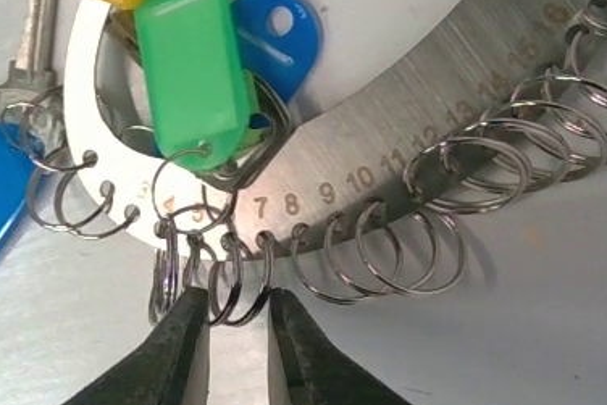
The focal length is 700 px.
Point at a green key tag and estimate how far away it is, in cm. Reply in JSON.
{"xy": [202, 97], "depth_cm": 14.2}
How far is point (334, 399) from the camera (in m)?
0.09
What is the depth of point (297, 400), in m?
0.09
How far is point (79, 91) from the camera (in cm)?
16.4
